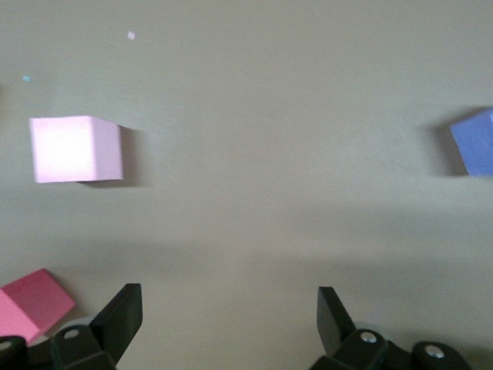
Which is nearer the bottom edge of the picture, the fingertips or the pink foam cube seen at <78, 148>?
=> the fingertips
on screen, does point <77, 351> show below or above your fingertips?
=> below
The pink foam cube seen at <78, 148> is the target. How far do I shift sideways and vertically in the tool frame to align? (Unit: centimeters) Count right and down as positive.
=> [-16, -9]
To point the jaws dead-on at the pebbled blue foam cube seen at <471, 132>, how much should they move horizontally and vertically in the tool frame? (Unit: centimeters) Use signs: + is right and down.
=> [25, -11]
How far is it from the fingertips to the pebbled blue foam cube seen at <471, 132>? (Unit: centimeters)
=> 31
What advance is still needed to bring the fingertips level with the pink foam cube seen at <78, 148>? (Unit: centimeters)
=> 13
